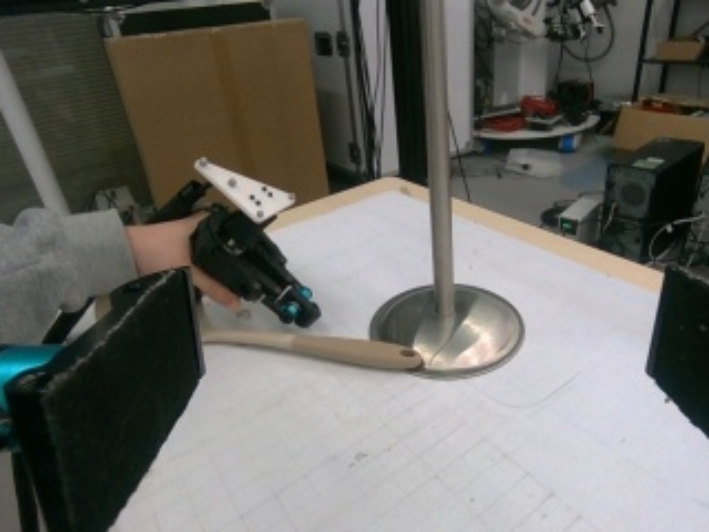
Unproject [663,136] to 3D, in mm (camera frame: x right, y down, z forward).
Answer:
(1582, -664, 2393)

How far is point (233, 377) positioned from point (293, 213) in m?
0.384

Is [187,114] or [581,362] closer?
[581,362]

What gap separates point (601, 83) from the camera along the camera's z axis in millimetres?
3291

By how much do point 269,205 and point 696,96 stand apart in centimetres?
344.5

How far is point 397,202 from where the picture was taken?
2.498 feet

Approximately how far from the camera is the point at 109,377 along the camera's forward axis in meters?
0.066

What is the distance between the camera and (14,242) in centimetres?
37.4

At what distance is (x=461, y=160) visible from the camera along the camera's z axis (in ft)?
9.827

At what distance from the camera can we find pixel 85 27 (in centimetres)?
243.9

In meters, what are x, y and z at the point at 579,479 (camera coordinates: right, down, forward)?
(0.146, 0.139, 0.305)

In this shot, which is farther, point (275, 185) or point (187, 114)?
point (275, 185)

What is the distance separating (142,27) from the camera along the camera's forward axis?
1.843 metres

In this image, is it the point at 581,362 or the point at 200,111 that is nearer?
the point at 581,362

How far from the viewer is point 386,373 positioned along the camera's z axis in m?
0.420

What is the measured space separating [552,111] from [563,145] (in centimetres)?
23.5

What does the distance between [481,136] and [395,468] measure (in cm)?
290.2

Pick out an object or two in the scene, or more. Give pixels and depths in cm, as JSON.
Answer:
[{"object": "spoon", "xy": [324, 346], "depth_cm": 43.9}]
